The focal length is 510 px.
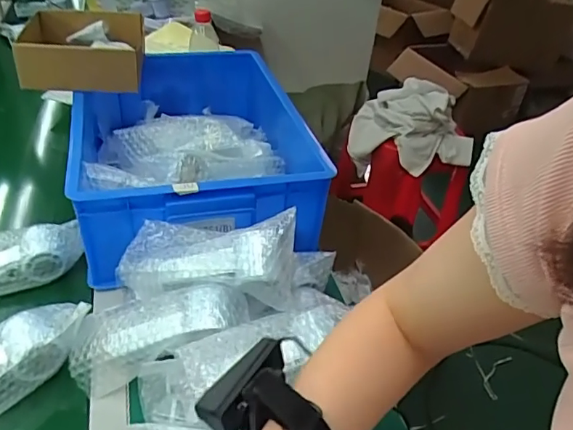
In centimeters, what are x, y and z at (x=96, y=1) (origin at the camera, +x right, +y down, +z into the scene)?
(-53.1, -59.7, 140.5)

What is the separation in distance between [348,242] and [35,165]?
3.563 feet

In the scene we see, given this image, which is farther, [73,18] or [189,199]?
[73,18]

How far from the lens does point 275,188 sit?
2.165ft

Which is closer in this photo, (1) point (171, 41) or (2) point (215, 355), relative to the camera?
(2) point (215, 355)

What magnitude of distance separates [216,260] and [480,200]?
343 millimetres

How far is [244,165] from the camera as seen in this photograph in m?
0.779

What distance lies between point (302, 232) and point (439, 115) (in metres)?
0.869

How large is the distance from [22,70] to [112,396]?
527 millimetres

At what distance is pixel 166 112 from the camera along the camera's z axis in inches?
39.06

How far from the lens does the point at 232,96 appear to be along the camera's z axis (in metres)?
0.973

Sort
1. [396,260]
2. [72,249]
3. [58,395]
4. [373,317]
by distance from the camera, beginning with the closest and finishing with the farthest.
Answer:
[373,317], [58,395], [72,249], [396,260]

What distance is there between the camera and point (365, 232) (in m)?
1.517

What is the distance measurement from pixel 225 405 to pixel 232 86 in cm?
72.6

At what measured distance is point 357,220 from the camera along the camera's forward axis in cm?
146.9

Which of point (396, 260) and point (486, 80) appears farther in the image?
point (486, 80)

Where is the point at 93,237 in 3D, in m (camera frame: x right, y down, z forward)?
(-0.246, 0.028, 0.638)

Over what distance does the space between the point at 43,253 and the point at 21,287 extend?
0.059 metres

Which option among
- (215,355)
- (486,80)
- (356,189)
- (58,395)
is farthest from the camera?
(486,80)

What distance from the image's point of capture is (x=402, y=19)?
2.710 meters

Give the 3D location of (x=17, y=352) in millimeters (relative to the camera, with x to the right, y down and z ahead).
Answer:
(-289, 148, 536)

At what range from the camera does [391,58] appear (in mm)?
2643

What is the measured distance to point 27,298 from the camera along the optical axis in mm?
701
